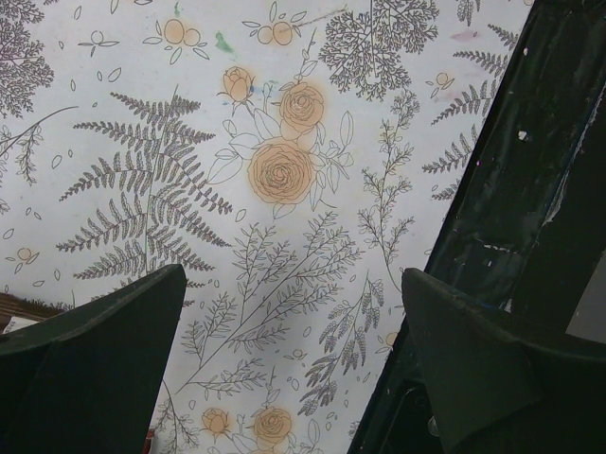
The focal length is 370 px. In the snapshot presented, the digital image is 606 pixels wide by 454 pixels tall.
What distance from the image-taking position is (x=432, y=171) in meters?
0.24

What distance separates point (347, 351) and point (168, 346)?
0.501ft

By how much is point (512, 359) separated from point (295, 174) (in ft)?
0.55

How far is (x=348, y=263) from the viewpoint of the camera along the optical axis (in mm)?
243

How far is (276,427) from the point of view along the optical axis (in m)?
0.26

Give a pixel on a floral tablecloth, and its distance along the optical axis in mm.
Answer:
(284, 170), 227 mm

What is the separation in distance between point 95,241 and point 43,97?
85 mm

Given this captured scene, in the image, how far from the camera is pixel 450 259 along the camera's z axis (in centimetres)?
25.6

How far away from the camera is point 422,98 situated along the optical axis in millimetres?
230

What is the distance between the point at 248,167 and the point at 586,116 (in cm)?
22.9

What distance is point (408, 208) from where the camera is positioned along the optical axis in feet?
0.79

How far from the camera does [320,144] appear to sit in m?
0.23

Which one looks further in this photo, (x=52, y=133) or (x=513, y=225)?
(x=513, y=225)

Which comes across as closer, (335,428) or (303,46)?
(303,46)

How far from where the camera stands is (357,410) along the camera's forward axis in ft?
0.87

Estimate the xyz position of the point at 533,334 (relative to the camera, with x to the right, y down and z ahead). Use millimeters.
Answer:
(53, 23, 82)

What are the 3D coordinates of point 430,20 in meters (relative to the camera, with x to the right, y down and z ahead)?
(0.081, -0.127, 0.222)

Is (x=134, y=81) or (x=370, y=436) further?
(x=370, y=436)
